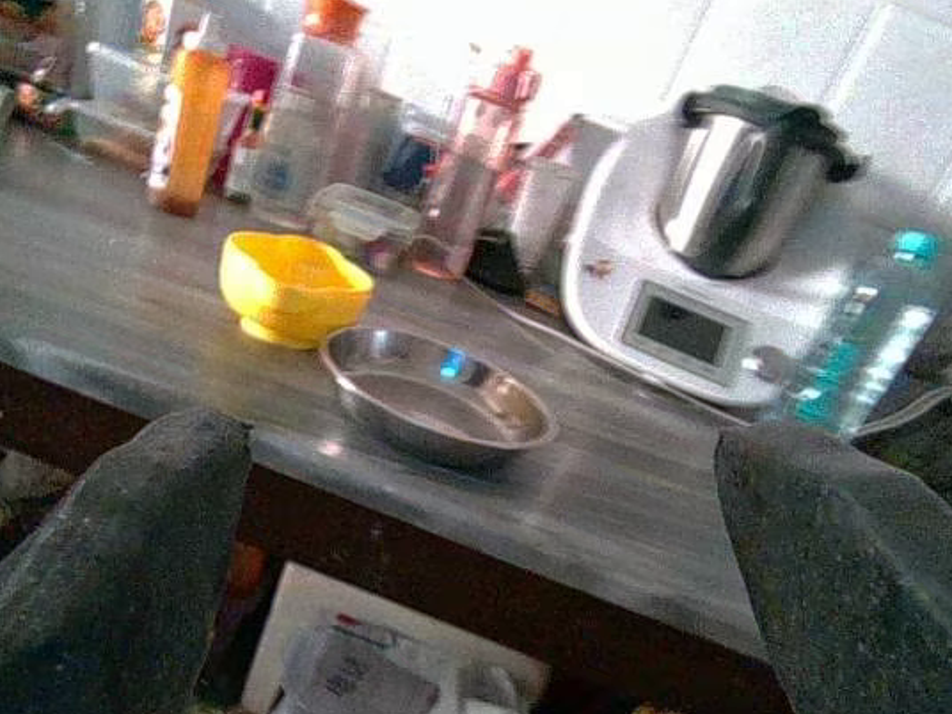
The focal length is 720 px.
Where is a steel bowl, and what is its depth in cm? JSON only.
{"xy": [437, 402], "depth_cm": 48.0}
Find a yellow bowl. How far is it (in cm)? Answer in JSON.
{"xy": [295, 292], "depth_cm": 44.7}
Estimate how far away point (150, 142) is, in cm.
79.7
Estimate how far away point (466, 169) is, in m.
0.84
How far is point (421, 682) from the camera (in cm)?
88.4
